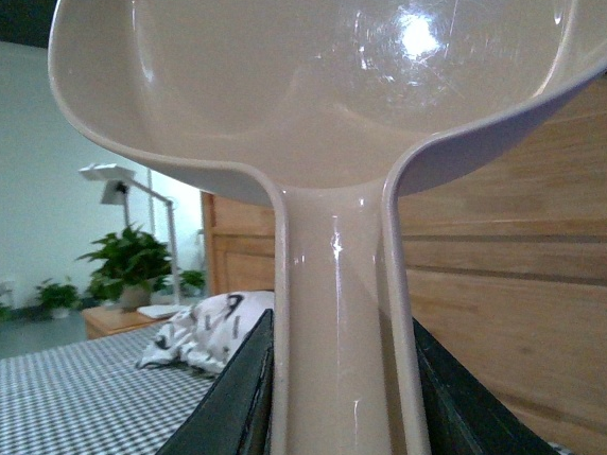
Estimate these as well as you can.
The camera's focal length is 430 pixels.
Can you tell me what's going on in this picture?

A black gripper holds a glossy beige plastic object by its narrow handle in front of a bed with a wooden headboard, with a lamp and leafy plants in the background.

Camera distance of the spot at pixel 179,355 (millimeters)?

1050 millimeters

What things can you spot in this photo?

Glossy beige plastic object, black gripper fingers, bed, wooden headboard, crumpled patterned fabric, lamp, potted plants

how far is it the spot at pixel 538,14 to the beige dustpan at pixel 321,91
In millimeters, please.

88 millimeters

